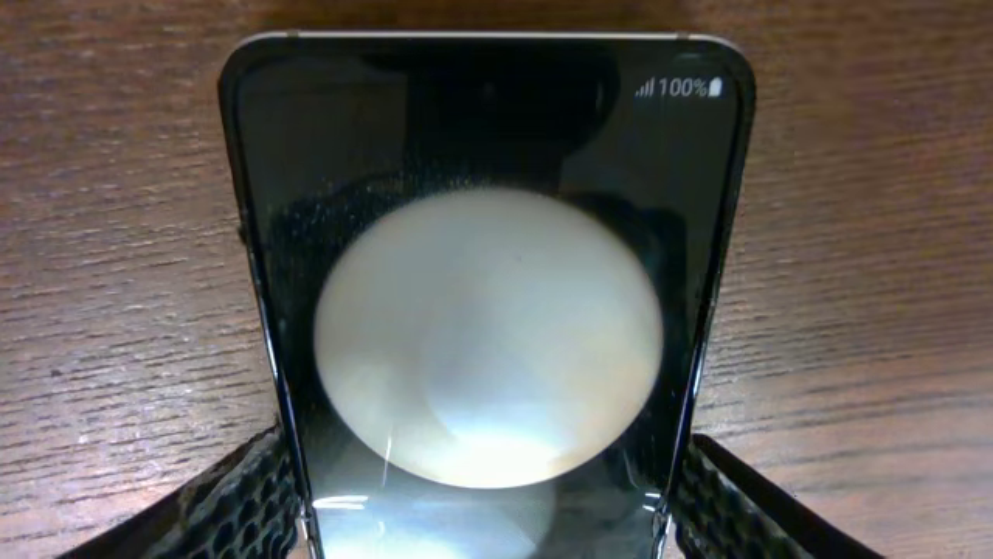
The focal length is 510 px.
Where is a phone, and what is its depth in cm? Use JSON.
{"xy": [380, 118], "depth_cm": 6.9}
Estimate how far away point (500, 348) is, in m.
0.078
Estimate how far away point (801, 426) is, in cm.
10.9
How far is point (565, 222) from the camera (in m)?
0.074
